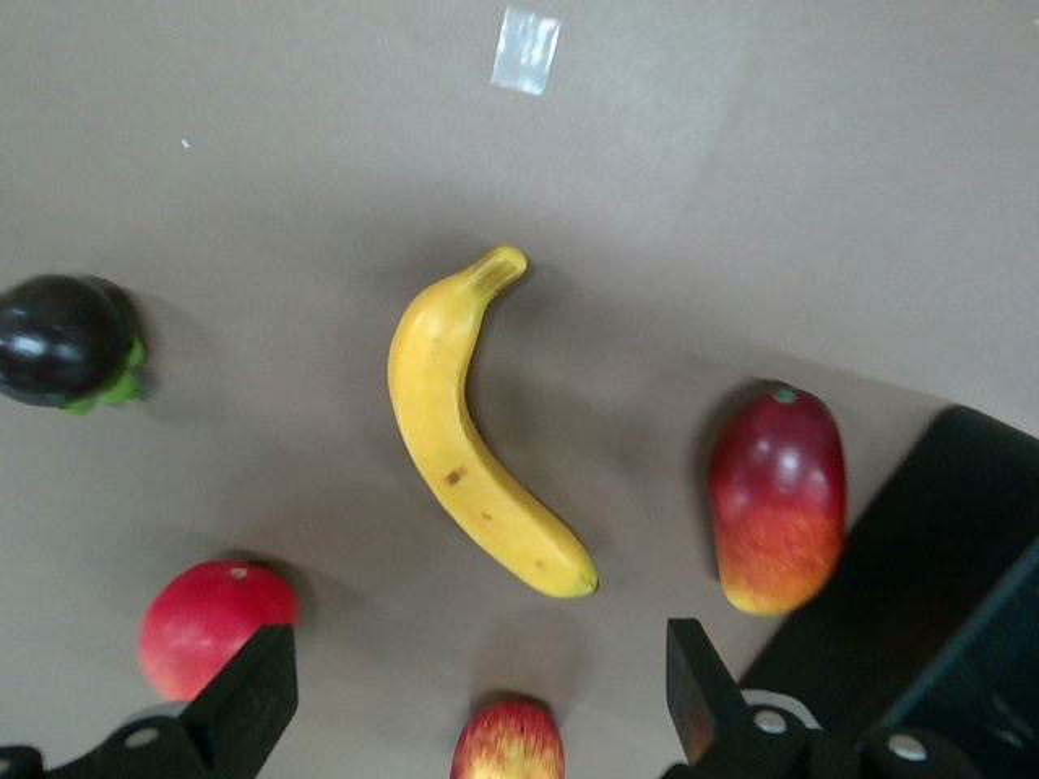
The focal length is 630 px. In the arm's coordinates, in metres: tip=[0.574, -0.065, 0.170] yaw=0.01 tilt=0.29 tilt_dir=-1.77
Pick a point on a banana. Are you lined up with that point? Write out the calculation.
Banana: at (469, 432)
Spot straight below the gripper: (523, 395)
Error right in the image ≈ -0.025 m
Error up in the image ≈ -0.012 m
Image right, in the arm's axes = (cos(yaw), sin(yaw)) = (cos(0.01), sin(0.01)) = (1.000, 0.010)
Image up, in the arm's axes = (-sin(yaw), cos(yaw)) = (-0.010, 1.000)
Move = error right × image right + error up × image up = -0.025 × (1.000, 0.010) + (-0.012) × (-0.010, 1.000) = (-0.025, -0.012) m
New position = tip + move = (0.574, -0.065) + (-0.025, -0.012) = (0.549, -0.077) m
Distance to move = √((-0.025)² + (-0.012)²) = 0.028 m
Lined up (within 0.02 m)? 0.028 ≥ 0.02, so no
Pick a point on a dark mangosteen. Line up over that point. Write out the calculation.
Dark mangosteen: at (67, 336)
Spot straight below the gripper: (523, 395)
Error right in the image ≈ -0.201 m
Error up in the image ≈ 0.046 m
Image right, in the arm's axes = (cos(yaw), sin(yaw)) = (cos(0.01), sin(0.01)) = (1.000, 0.010)
Image up, in the arm's axes = (-sin(yaw), cos(yaw)) = (-0.010, 1.000)
Move = error right × image right + error up × image up = -0.201 × (1.000, 0.010) + 0.046 × (-0.010, 1.000) = (-0.201, 0.044) m
New position = tip + move = (0.574, -0.065) + (-0.201, 0.044) = (0.373, -0.021) m
Distance to move = √((-0.201)² + 0.044²) = 0.206 m
Lined up before moving (within 0.02 m)? 0.206 ≥ 0.02, so no
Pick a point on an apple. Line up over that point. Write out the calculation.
Apple: at (508, 740)
Spot straight below the gripper: (523, 395)
Error right in the image ≈ -0.010 m
Error up in the image ≈ -0.197 m
Image right, in the arm's axes = (cos(yaw), sin(yaw)) = (cos(0.01), sin(0.01)) = (1.000, 0.010)
Image up, in the arm's axes = (-sin(yaw), cos(yaw)) = (-0.010, 1.000)
Move = error right × image right + error up × image up = -0.010 × (1.000, 0.010) + (-0.197) × (-0.010, 1.000) = (-0.008, -0.197) m
New position = tip + move = (0.574, -0.065) + (-0.008, -0.197) = (0.566, -0.262) m
Distance to move = √((-0.008)² + (-0.197)²) = 0.197 m
Lined up before moving (within 0.02 m)? 0.197 ≥ 0.02, so no
